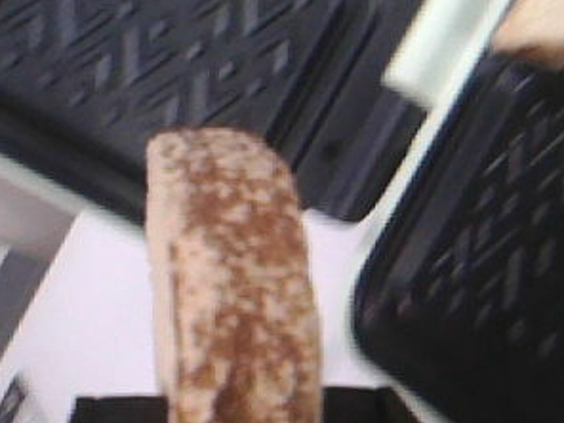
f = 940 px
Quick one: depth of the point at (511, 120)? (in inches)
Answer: Roughly 12.2 inches from the viewpoint.
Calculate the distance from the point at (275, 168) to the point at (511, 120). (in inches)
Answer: Around 7.9 inches, point to point.
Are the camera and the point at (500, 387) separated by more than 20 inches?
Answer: nope
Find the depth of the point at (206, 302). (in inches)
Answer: Depth: 4.0 inches.
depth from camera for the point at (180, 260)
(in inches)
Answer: I'd say 4.2 inches.
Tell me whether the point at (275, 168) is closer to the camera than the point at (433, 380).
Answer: yep
